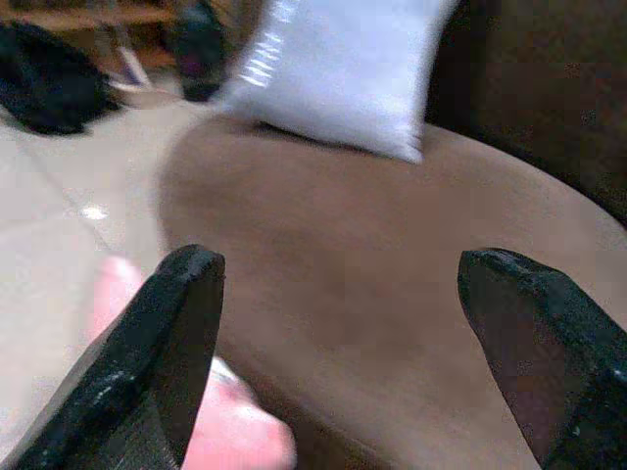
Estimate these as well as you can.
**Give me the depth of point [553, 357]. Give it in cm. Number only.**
6.7

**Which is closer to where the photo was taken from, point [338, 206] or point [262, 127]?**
point [338, 206]

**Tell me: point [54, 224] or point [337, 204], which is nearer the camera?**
point [337, 204]

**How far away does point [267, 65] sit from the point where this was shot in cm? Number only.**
50.7

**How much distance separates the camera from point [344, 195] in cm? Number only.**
44.4

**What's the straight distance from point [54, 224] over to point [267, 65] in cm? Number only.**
76.3

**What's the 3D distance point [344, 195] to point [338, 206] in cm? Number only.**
2.1

